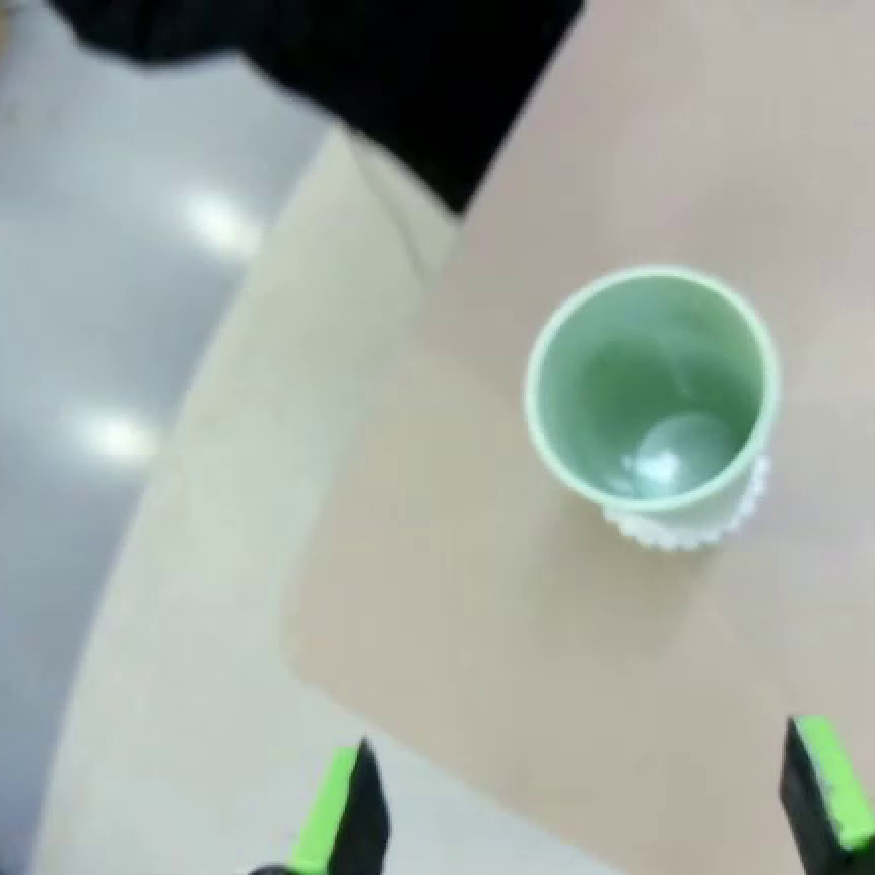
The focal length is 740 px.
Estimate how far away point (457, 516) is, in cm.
43.8
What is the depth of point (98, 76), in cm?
201.7
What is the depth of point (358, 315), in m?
1.56
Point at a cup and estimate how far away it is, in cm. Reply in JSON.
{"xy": [652, 386], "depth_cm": 34.7}
